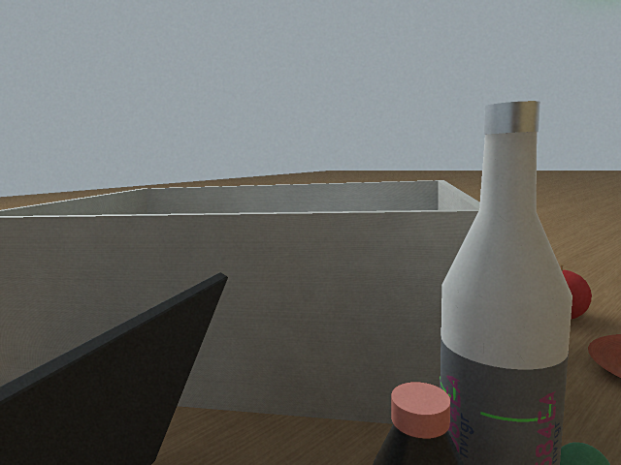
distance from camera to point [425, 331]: 41.0 centimeters
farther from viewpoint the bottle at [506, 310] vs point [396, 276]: point [396, 276]
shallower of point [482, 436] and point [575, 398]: point [482, 436]
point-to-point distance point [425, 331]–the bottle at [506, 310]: 17.9 centimeters
